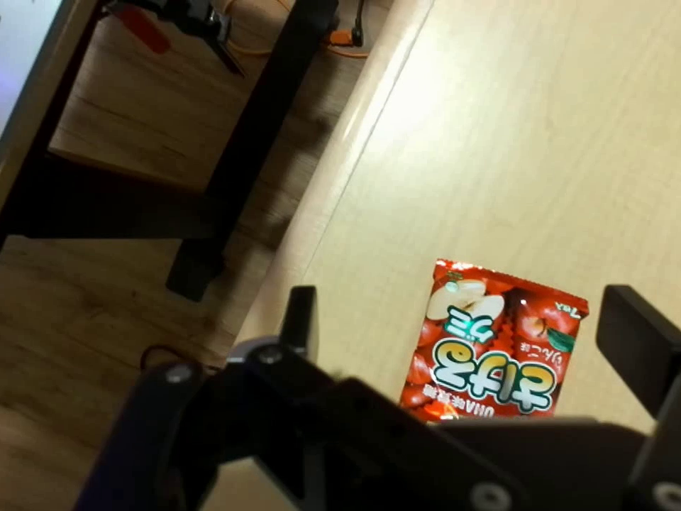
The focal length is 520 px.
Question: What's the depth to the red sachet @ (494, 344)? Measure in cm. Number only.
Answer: 31.6

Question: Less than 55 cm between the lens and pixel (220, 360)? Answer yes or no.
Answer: no

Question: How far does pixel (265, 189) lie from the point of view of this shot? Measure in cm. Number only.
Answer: 115.0

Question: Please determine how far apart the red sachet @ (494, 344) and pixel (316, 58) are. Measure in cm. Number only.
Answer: 96.6

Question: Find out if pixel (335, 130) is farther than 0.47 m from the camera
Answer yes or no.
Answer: no

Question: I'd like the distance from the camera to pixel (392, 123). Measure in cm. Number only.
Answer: 33.9

